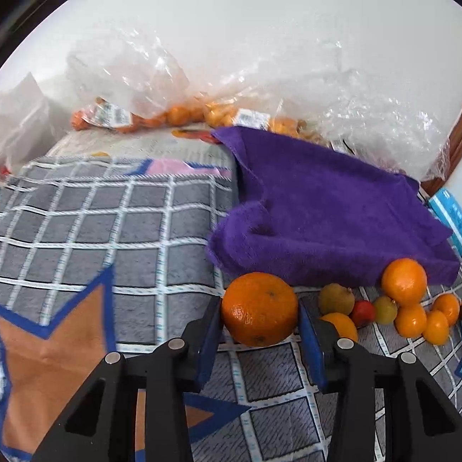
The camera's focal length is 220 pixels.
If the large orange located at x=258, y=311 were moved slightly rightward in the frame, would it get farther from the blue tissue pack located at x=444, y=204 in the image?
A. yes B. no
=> B.
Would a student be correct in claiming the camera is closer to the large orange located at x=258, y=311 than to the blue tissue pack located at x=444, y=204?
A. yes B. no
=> A.
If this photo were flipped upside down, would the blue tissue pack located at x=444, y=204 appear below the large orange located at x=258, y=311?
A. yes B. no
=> A.
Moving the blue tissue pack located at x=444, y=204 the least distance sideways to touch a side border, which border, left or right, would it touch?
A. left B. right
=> B.
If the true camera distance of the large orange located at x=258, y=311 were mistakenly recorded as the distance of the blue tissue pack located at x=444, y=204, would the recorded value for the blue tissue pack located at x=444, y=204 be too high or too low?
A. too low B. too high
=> A.
